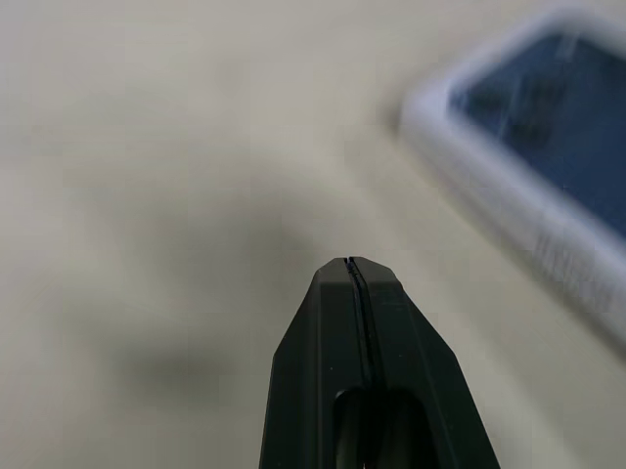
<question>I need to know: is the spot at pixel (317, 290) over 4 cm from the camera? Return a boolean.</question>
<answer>True</answer>
